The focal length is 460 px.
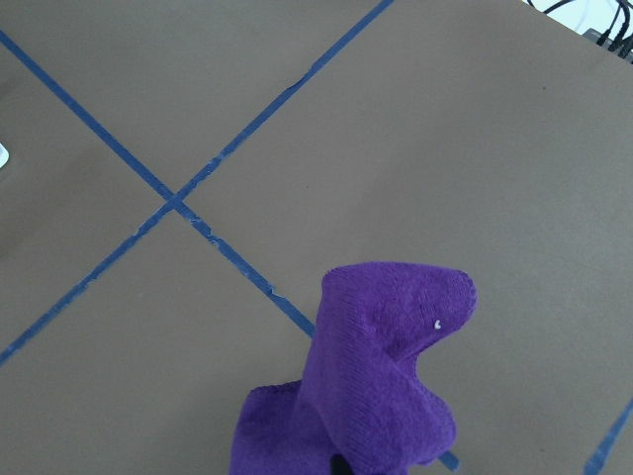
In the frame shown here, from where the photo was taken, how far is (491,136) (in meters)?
0.43

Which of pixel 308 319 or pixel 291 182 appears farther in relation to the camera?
pixel 291 182

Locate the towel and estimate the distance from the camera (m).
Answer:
[381, 385], 0.150 m

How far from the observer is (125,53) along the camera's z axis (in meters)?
0.49

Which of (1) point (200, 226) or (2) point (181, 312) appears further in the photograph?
(1) point (200, 226)

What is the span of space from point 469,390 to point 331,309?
23.7 cm

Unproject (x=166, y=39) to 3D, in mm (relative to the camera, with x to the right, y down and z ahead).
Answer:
(-163, -213, 494)

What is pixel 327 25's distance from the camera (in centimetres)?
48.9

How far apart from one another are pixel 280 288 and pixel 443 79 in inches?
10.38

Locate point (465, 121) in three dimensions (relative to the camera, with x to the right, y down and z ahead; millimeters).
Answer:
(142, -110, 440)

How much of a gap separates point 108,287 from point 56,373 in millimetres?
80

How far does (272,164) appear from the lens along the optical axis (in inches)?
17.15

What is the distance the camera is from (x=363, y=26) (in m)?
0.49

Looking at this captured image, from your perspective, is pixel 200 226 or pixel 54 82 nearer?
pixel 200 226

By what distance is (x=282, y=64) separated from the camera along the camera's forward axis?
47.5 centimetres

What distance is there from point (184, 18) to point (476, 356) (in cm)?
45.4

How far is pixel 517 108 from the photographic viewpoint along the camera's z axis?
441mm

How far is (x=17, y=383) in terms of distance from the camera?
37.8 centimetres
